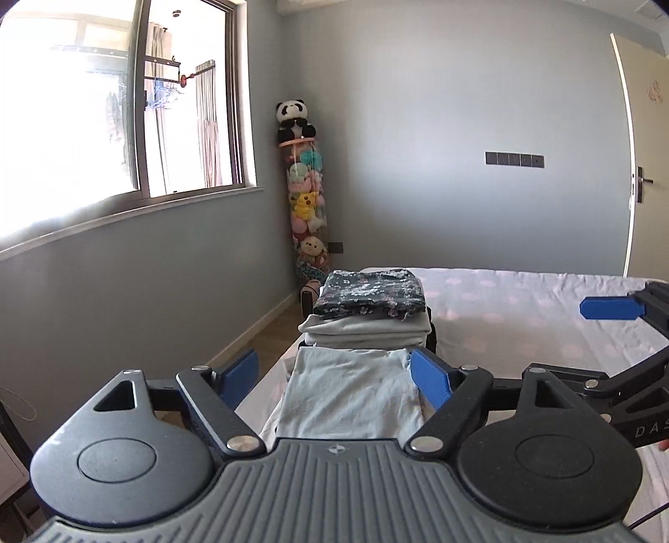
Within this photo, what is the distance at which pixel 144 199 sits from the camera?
4.019 ft

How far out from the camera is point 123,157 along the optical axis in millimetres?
1139

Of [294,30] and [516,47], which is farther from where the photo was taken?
[294,30]

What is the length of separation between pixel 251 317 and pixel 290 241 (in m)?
0.71

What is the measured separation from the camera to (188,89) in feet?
7.40

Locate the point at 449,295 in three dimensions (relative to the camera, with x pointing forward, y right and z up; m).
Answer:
(1.108, 0.421, -0.066)

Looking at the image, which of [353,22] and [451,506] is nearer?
[451,506]

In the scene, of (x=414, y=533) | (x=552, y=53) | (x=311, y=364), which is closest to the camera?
(x=414, y=533)

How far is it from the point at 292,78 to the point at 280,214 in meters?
1.15

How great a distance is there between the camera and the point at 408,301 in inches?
24.36

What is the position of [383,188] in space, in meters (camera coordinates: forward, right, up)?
(2.175, 0.343, 0.650)

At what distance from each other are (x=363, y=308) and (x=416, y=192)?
167.2 cm

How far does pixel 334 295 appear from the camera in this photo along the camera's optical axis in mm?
689

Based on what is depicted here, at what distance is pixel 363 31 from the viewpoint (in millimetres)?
1796

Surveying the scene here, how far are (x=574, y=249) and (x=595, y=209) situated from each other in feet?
1.15

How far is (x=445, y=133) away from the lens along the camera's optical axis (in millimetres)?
1898

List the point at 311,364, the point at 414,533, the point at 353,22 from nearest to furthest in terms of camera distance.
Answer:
the point at 414,533
the point at 311,364
the point at 353,22

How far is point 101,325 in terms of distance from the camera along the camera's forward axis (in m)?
0.95

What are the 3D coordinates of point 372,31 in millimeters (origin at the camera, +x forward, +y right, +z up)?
(1776, 270, 1850)

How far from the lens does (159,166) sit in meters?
1.72

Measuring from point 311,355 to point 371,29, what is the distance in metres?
2.39

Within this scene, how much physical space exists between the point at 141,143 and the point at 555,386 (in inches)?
63.44

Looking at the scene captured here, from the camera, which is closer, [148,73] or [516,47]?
[516,47]
